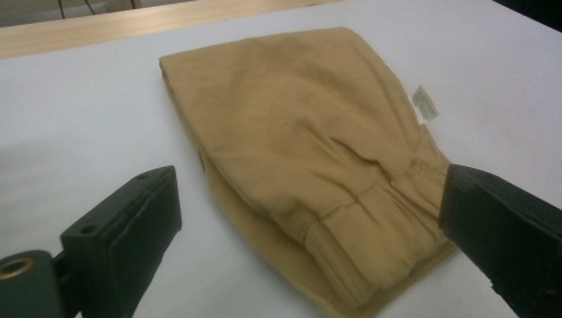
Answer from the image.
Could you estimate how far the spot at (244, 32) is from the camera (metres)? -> 0.297
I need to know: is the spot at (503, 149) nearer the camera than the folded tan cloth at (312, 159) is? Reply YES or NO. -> NO
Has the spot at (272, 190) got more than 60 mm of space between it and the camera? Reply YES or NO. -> YES
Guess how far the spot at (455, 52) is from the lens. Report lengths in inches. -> 12.5
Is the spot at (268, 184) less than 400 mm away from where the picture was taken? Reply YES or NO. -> YES
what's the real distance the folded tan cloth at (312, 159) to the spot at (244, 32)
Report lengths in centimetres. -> 19.5
